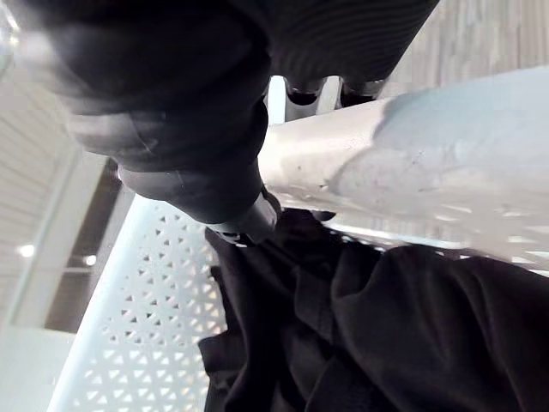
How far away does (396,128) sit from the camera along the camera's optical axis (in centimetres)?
7.8

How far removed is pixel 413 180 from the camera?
8.6cm

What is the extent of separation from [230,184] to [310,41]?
48 millimetres

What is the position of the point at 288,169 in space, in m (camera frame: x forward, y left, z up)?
(0.122, -0.010, 0.021)

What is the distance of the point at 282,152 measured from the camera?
121 millimetres

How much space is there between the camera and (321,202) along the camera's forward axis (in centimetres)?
12.8

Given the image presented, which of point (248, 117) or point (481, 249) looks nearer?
point (248, 117)

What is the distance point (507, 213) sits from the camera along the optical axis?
81 millimetres

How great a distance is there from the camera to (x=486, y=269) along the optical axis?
0.113 m

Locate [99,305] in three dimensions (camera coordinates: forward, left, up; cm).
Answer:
(17.4, 11.3, -6.1)

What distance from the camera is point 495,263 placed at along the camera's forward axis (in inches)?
4.31

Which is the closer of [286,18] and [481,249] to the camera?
[286,18]

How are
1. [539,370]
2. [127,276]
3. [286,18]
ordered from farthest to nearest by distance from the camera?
[127,276]
[539,370]
[286,18]

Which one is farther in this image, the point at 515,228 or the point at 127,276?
the point at 127,276

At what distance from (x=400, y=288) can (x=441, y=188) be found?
0.062 metres

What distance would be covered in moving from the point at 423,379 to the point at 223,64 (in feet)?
0.421

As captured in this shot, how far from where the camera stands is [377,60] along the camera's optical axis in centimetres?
8.8

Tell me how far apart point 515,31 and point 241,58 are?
3.611 ft

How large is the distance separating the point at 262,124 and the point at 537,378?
119mm

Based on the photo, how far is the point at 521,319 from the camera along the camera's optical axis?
0.306ft

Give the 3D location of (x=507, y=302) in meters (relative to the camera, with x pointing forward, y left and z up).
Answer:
(0.098, -0.091, -0.033)

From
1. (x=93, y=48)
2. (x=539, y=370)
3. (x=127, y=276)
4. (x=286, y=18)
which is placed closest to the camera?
(x=93, y=48)

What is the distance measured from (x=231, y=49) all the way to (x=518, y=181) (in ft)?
0.255
